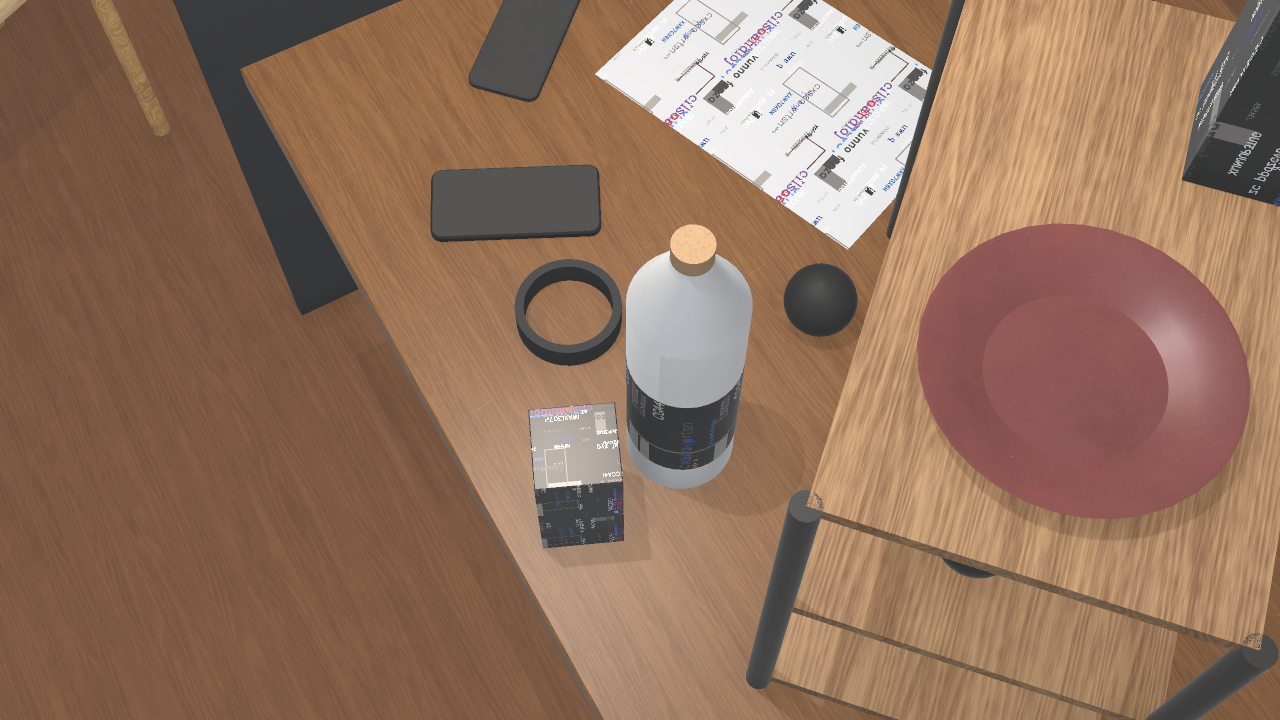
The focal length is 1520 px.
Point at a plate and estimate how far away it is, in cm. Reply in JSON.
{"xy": [1083, 371], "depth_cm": 88.3}
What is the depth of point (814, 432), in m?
1.261
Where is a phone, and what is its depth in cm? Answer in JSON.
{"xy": [515, 203], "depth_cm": 135.2}
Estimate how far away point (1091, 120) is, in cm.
96.9
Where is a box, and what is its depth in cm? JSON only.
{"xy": [577, 474], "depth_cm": 110.8}
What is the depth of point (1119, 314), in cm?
90.0
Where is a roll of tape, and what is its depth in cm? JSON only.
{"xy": [568, 274], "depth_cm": 131.6}
